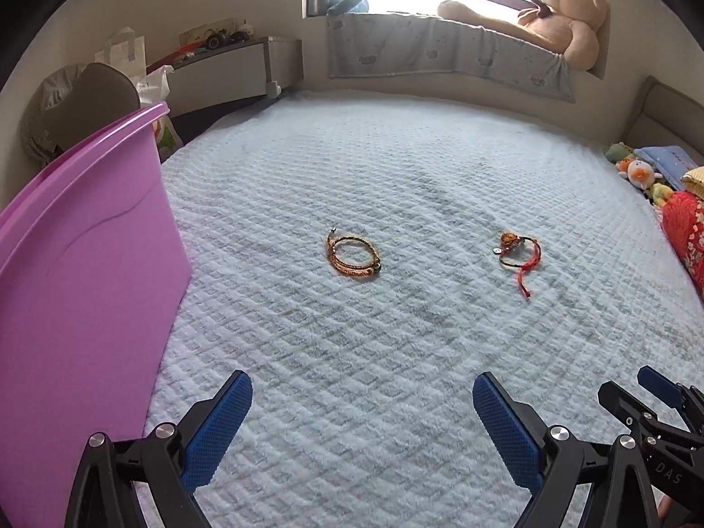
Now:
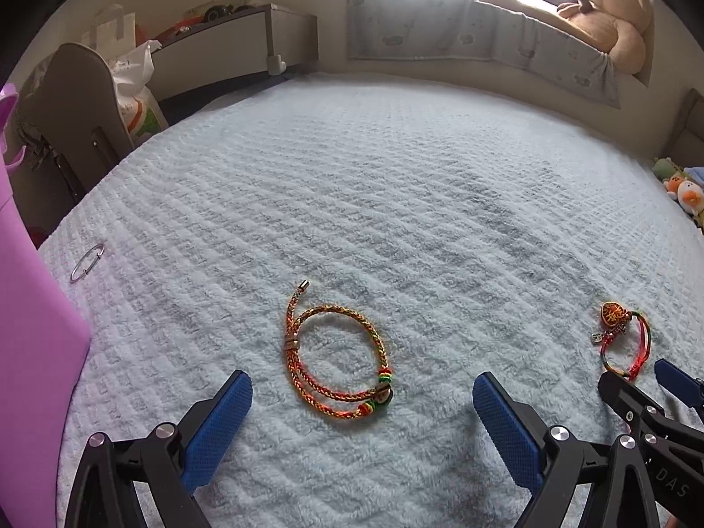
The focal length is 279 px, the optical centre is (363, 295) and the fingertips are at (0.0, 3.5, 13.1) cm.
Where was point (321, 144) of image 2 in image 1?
[325, 158]
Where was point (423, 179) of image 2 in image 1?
[391, 177]
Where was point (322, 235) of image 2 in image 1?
[338, 210]
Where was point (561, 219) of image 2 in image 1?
[484, 194]
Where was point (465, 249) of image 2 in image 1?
[415, 211]
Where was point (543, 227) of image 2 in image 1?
[467, 199]
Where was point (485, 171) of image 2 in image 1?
[432, 170]
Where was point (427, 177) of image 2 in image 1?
[394, 176]
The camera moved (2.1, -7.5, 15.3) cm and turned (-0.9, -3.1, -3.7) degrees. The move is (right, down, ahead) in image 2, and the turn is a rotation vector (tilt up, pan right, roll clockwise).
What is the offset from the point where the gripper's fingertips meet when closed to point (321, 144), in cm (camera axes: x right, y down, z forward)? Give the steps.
Match in image 1: (325, 158)
Lens distortion: large, but it mostly cancels out here
With the camera's turn undone = (325, 158) rotated by (0.9, 3.1, 3.7) degrees = (349, 152)
Shift in x = 349 - 321 = 28 px
Pixels from centre = 349 - 363 = -14 px
Depth = (focal length · move right - pixels from centre · move ahead) / shift = (279 · 2.1 - (-14) · 15.3) / 28 = (585.9 - (-214.2)) / 28 = 800.1 / 28 = 28.6 cm
Right of the camera ≈ -4.8 cm
Down from the camera ≈ -17.4 cm
From the fingertips = (right, down, depth) - fingertips = (-4.8, -17.4, 28.6) - (0.0, 3.5, 13.1) = (-4.8, -20.9, 15.5) cm
Between the fingers? no
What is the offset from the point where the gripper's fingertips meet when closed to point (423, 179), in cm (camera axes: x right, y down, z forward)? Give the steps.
Match in image 1: (391, 177)
Lens distortion: small
With the camera's turn undone = (391, 177) rotated by (0.9, 3.1, 3.7) degrees = (414, 173)
Shift in x = 414 - 423 = -9 px, too small to triangulate
Estimated depth ≈ 23.9 cm
Right of the camera ≈ 5.5 cm
Down from the camera ≈ -10.8 cm
From the fingertips = (right, down, depth) - fingertips = (5.5, -10.8, 23.9) - (0.0, 3.5, 13.1) = (5.5, -14.3, 10.8) cm
Between the fingers? no
